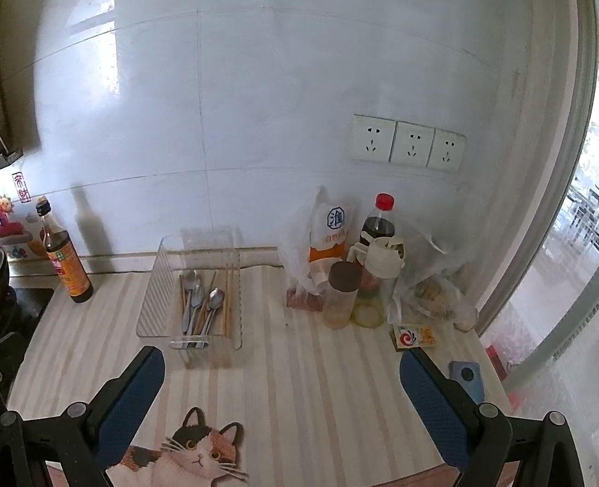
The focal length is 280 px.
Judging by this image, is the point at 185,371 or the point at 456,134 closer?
the point at 185,371

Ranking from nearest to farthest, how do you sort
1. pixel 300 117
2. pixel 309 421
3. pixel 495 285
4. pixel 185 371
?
pixel 309 421
pixel 185 371
pixel 300 117
pixel 495 285

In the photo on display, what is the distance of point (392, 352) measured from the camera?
1.529ft

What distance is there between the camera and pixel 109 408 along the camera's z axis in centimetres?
5.9

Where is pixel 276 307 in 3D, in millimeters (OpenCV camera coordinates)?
(-43, 121, 532)

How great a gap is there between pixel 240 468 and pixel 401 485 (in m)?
0.231

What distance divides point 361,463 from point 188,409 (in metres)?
0.267

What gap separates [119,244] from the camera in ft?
1.799

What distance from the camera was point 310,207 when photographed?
51.1 centimetres

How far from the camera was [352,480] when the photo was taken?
283 millimetres

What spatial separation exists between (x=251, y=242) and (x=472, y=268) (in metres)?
0.506

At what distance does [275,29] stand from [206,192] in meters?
0.321

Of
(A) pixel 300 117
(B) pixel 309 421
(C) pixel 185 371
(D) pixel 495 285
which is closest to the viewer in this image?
(B) pixel 309 421

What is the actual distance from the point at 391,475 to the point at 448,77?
66.5cm

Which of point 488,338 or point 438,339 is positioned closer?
point 438,339

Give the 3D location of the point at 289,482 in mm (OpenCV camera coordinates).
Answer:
(-8, 312, 279)

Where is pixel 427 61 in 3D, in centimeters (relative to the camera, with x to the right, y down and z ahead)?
(23.3, -33.1, 39.9)

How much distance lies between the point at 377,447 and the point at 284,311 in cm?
29.9

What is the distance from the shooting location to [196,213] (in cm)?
53.6

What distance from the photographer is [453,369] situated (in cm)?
42.9

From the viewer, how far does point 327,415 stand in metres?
0.367

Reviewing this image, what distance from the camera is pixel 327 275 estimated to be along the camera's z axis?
498 millimetres

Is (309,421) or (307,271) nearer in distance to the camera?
(309,421)
